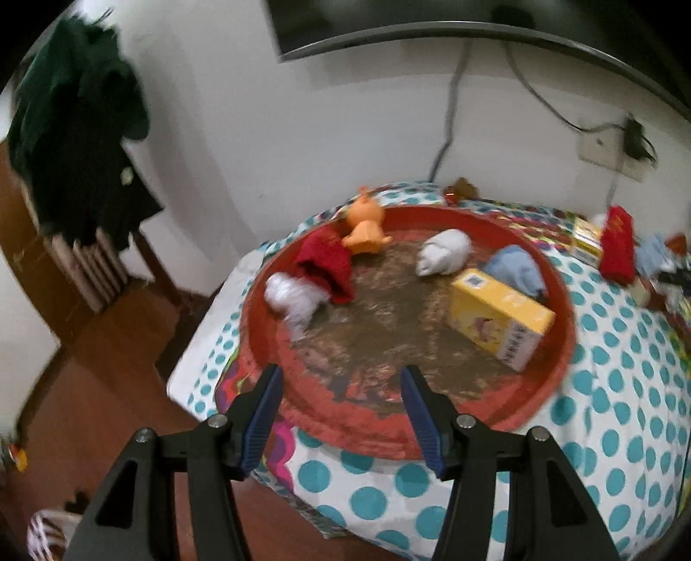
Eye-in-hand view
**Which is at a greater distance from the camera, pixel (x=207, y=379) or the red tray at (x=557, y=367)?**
pixel (x=207, y=379)

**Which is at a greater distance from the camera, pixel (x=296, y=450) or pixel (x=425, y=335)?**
pixel (x=425, y=335)

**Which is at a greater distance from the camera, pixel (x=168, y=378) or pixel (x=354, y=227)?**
pixel (x=168, y=378)

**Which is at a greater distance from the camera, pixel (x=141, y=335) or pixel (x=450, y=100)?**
pixel (x=141, y=335)

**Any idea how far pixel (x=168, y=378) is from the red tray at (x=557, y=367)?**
59.3 cm

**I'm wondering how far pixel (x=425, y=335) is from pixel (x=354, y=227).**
16.6 cm

